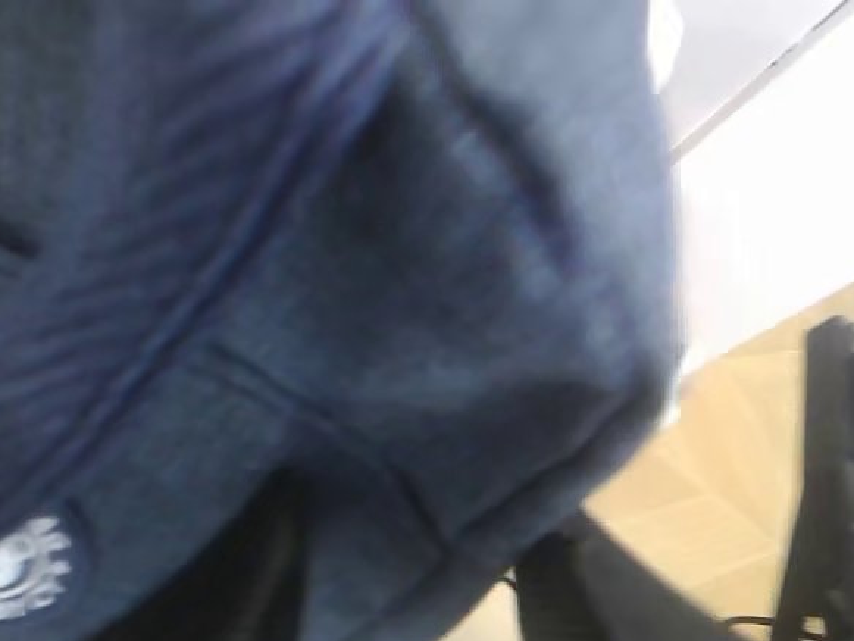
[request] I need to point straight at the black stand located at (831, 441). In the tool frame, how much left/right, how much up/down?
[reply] You'd move 224 millimetres right and 118 millimetres down.
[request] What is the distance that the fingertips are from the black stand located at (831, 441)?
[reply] It's 349 millimetres.
